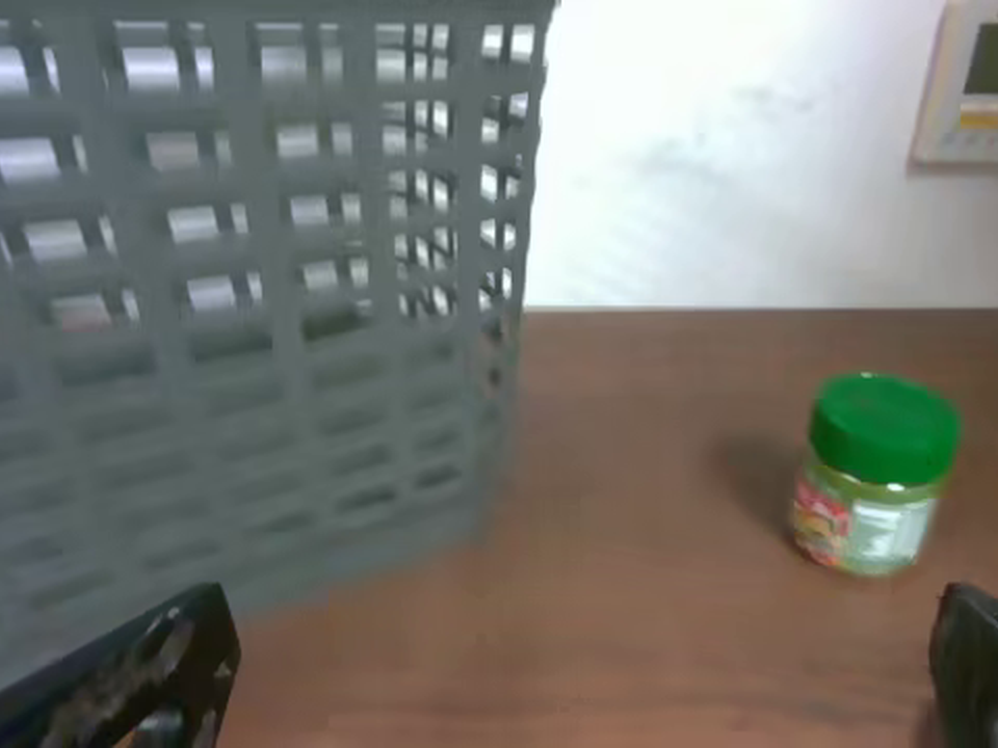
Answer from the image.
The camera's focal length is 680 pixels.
Query: how long is the green-lidded jar actually, not in the image
In cm, please. Roughly is fine.
Result: 10 cm
Query: Let me know the depth of the green-lidded jar. In cm, please. Roughly is fine.
Result: 30 cm
